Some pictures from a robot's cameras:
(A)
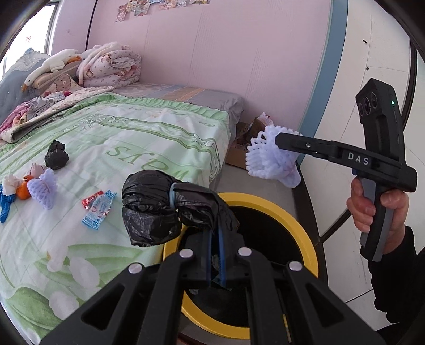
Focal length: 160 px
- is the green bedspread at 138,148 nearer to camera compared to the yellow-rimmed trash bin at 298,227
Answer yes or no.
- No.
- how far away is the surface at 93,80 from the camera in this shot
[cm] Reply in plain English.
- The surface at 93,80 is at a depth of 103.0 cm.
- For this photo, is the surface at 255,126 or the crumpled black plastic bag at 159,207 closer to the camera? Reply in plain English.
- Between the surface at 255,126 and the crumpled black plastic bag at 159,207, the one that comes first in depth is the crumpled black plastic bag at 159,207.
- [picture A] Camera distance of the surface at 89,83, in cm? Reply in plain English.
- The z-distance from the camera to the surface at 89,83 is 103.8 cm.
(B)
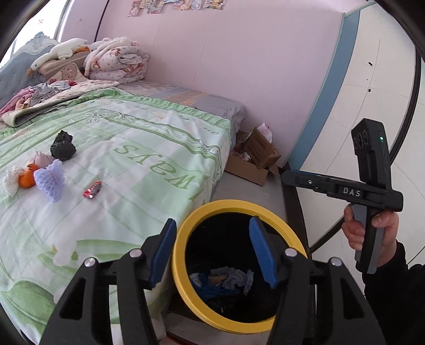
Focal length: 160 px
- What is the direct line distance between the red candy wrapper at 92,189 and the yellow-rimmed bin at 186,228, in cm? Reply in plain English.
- The Euclidean distance from the red candy wrapper at 92,189 to the yellow-rimmed bin at 186,228 measures 18.4 cm.
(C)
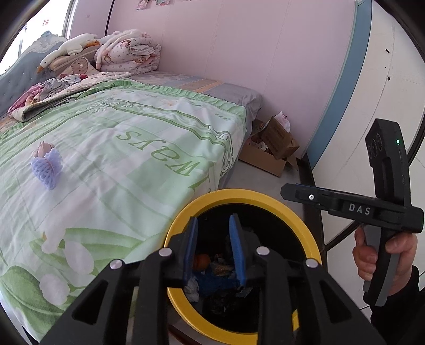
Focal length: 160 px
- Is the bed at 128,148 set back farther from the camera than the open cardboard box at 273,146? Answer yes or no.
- No.
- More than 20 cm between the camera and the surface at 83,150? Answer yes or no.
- Yes.
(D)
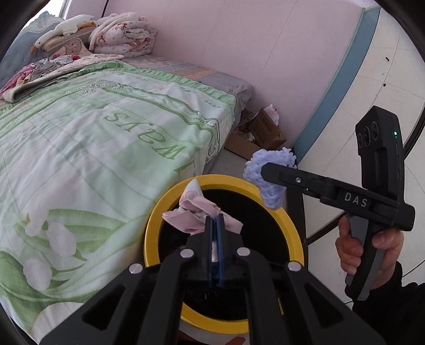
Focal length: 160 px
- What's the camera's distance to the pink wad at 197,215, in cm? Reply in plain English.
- The camera sees the pink wad at 197,215 at a depth of 14.0 cm.
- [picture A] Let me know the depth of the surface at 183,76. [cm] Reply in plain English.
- Looking through the camera, the surface at 183,76 is about 142.7 cm away.
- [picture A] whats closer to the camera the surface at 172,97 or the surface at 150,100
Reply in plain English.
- Depth-wise, of the surface at 172,97 and the surface at 150,100, the nearer is the surface at 150,100.
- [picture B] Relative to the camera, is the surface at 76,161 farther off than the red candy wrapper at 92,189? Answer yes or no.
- Yes.
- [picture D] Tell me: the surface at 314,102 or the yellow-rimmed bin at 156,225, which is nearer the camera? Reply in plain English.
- Between the yellow-rimmed bin at 156,225 and the surface at 314,102, the nearer to the camera turns out to be the yellow-rimmed bin at 156,225.
